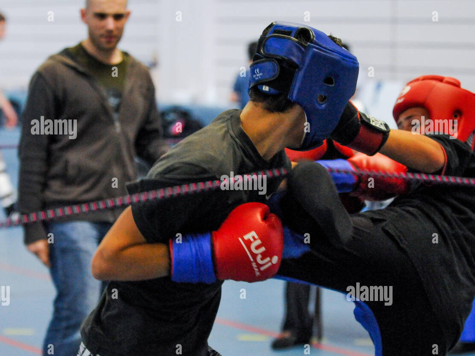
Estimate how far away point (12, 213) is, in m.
6.117
